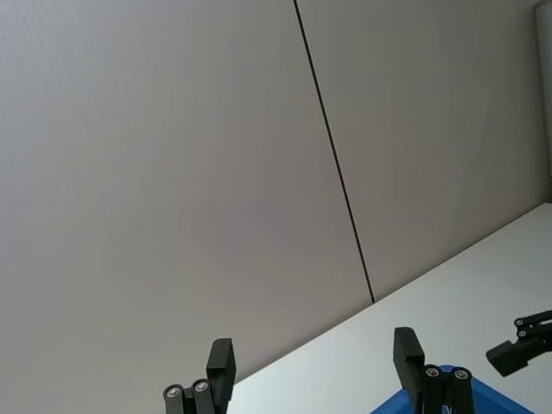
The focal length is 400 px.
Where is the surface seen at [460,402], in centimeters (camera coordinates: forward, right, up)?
(14.1, 6.8, -7.3)

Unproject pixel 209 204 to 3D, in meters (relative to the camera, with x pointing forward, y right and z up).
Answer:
(0.486, -0.080, 0.003)

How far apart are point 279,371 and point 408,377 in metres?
0.389

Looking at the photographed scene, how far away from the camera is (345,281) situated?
0.579m

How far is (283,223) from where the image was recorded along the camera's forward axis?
52.8cm

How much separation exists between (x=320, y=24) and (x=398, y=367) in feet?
1.509

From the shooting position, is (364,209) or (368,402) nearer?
(368,402)

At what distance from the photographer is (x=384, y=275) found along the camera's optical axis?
0.607 metres

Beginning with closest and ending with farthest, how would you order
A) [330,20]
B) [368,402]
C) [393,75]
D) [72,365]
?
1. [368,402]
2. [72,365]
3. [330,20]
4. [393,75]

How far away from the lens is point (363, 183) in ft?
1.869

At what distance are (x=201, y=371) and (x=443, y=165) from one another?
18.68 inches

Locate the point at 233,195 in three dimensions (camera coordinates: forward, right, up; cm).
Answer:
(49.7, -5.2, 1.4)

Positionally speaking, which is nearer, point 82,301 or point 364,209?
point 82,301

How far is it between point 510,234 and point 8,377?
2.426 feet

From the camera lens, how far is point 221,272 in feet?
1.650

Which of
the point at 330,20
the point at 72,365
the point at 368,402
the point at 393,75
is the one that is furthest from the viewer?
the point at 393,75

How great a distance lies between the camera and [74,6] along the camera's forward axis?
0.406 metres

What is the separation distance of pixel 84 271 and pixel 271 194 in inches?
9.27

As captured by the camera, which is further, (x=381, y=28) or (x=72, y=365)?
(x=381, y=28)

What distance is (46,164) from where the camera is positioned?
0.414m

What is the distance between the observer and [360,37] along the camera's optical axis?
53.6cm

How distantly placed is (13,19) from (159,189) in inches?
8.28

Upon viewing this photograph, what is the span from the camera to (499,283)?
546 mm
